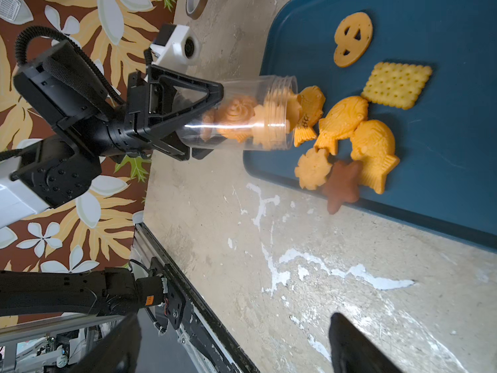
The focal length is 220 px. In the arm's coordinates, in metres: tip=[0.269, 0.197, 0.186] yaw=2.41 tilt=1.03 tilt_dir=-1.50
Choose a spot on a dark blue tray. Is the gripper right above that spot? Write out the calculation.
Dark blue tray: pixel (469, 184)
Going straight down, the gripper lands at: (382, 282)
Error right in the picture ≈ 0.065 m
Error up in the picture ≈ 0.073 m
Picture right, in the arm's axes = (cos(yaw), sin(yaw)) = (cos(2.41), sin(2.41)) = (-0.744, 0.668)
Picture up, in the arm's axes = (-sin(yaw), cos(yaw)) = (-0.668, -0.744)
Move = error right × picture right + error up × picture up = 0.065 × (-0.744, 0.668) + 0.073 × (-0.668, -0.744) = (-0.097, -0.011) m
Goal = tip + move = (0.269, 0.197) + (-0.097, -0.011) = (0.172, 0.186) m
Length of the move = √((-0.097)² + (-0.011)²) = 0.098 m
Lined up (within 0.02 m)? 0.098 ≥ 0.02, so no
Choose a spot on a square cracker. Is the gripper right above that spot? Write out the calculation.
Square cracker: pixel (396, 82)
Going straight down, the gripper lands at: (382, 282)
Error right in the picture ≈ 0.032 m
Error up in the picture ≈ 0.162 m
Picture right, in the arm's axes = (cos(yaw), sin(yaw)) = (cos(2.41), sin(2.41)) = (-0.744, 0.668)
Picture up, in the arm's axes = (-sin(yaw), cos(yaw)) = (-0.668, -0.744)
Move = error right × picture right + error up × picture up = 0.032 × (-0.744, 0.668) + 0.162 × (-0.668, -0.744) = (-0.132, -0.099) m
Goal = tip + move = (0.269, 0.197) + (-0.132, -0.099) = (0.137, 0.098) m
Length of the move = √((-0.132)² + (-0.099)²) = 0.165 m
Lined up (within 0.02 m)? 0.165 ≥ 0.02, so no
